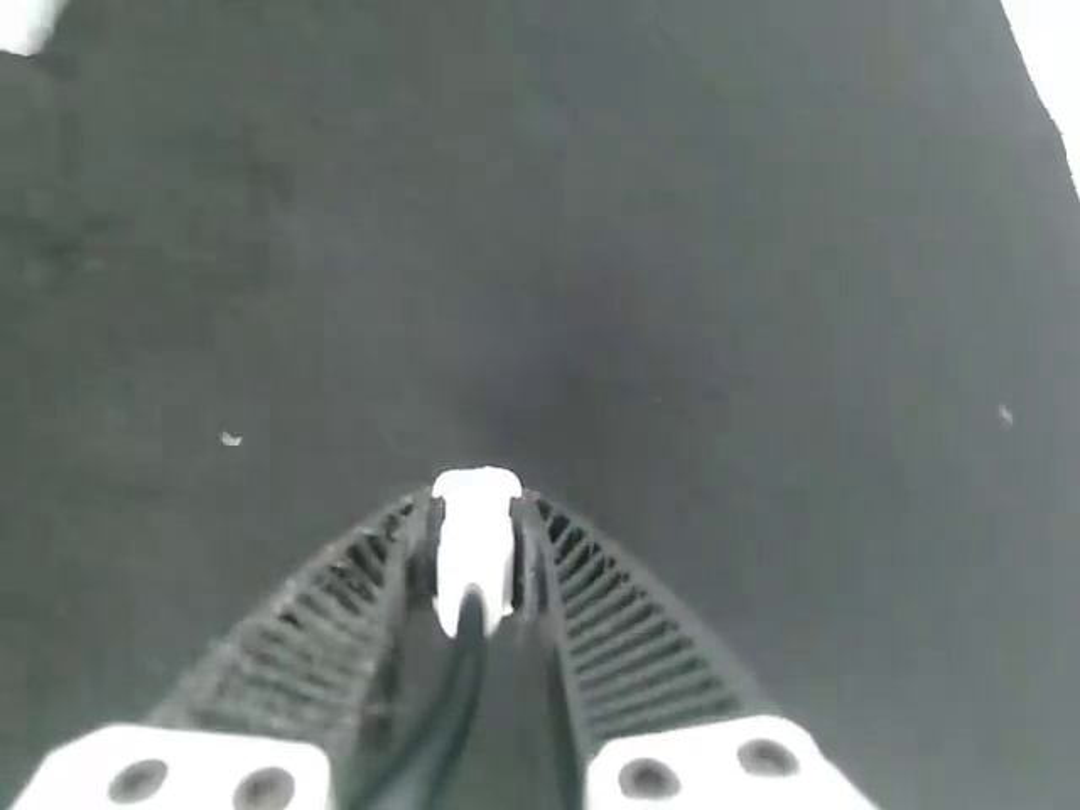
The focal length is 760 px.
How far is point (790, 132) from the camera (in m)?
0.285
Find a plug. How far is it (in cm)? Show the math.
Position in the image: (476, 544)
Edge pixels: (437, 551), (513, 551)
Size in pixels = 513 − 437 = 76 px
Real size ≈ 1.2 cm
Depth = focal length × real size ÷ size in pixels = 760 × 1.2 ÷ 76 = 12.0 cm
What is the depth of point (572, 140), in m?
0.245
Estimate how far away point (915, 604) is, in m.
0.251
